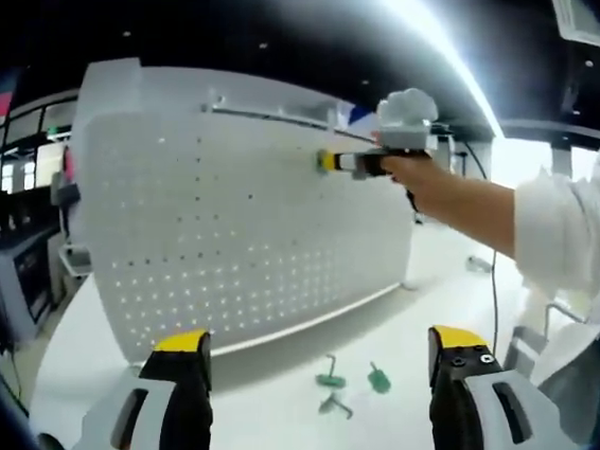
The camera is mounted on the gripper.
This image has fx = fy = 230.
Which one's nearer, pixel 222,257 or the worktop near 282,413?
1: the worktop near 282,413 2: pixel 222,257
1
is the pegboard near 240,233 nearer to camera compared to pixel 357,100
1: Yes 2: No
1
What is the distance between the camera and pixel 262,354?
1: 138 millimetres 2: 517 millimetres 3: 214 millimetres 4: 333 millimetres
4
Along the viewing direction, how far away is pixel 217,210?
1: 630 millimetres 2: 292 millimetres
2
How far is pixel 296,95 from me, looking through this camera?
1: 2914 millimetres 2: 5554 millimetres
1
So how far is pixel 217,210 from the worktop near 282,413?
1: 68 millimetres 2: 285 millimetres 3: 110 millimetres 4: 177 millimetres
2
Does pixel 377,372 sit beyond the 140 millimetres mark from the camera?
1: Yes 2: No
1
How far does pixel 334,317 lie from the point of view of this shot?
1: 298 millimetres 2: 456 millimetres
2
